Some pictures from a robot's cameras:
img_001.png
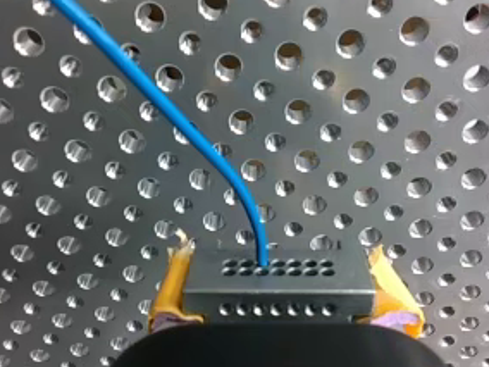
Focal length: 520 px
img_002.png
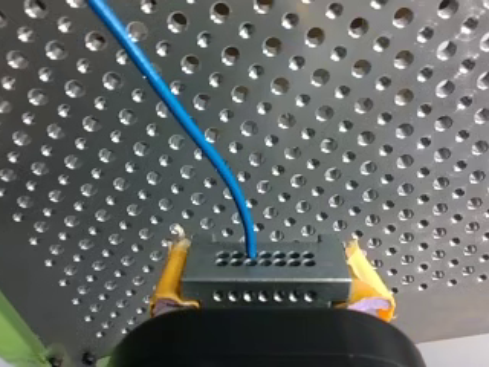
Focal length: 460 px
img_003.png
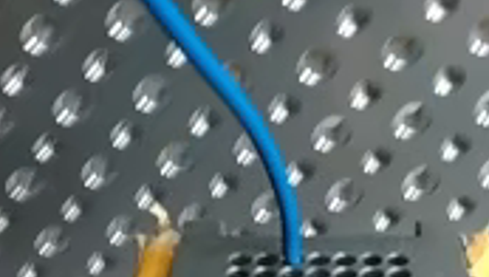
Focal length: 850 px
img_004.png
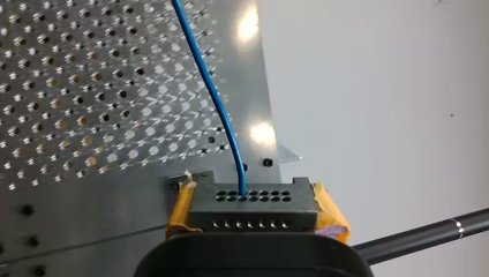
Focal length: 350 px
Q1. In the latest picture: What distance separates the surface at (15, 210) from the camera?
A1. Roughly 33 centimeters from the viewpoint.

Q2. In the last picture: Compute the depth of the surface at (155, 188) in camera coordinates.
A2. Roughly 36 centimeters.

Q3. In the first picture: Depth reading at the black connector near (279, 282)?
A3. It's roughly 11 centimeters from the lens.

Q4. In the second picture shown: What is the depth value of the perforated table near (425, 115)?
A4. Roughly 24 centimeters from the viewpoint.

